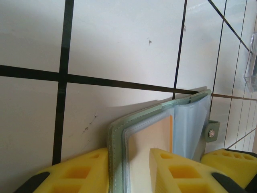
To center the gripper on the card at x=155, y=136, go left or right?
Right.

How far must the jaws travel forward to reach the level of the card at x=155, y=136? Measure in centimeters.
2.1 centimeters.

